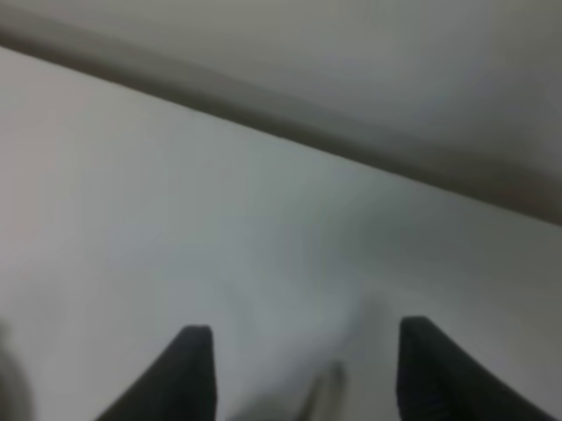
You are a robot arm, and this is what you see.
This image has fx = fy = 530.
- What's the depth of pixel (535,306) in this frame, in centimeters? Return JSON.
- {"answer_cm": 27.4}
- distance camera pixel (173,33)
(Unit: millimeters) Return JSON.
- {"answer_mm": 322}
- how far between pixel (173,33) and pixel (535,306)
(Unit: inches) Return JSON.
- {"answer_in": 10.0}
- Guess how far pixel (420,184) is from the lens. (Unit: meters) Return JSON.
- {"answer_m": 0.295}
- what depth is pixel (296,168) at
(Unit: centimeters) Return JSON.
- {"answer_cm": 29.5}
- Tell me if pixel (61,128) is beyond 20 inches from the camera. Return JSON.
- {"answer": false}
